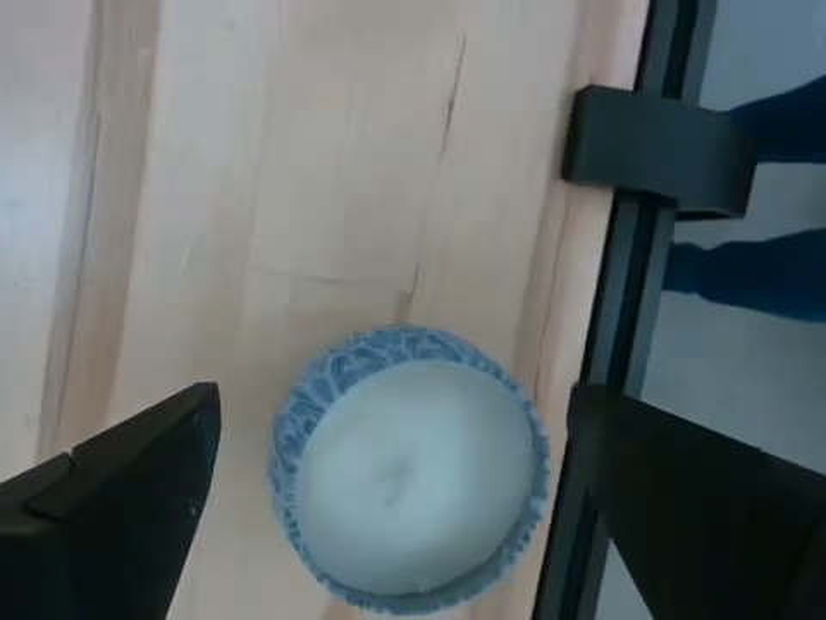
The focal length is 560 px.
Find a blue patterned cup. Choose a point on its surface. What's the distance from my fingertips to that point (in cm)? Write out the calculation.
Where the fingertips would meet: at (399, 414), depth ≈ 11.0 cm
Blue patterned cup: at (410, 465), depth ≈ 13.6 cm
Forward = object depth - fingertip depth = 13.6 - 11.0 = 2.6 cm
Right of the fingertips ≈ 0.5 cm
Down from the fingertips ≈ 1.7 cm
Total distance = √(forward² + right² + down²) = √(2.6² + 0.5² + 1.7²) = 3.1 cm
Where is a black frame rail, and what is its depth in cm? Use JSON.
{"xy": [620, 345], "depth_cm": 18.3}
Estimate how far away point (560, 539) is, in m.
0.180
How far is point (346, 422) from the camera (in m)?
0.128
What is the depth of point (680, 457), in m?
0.077
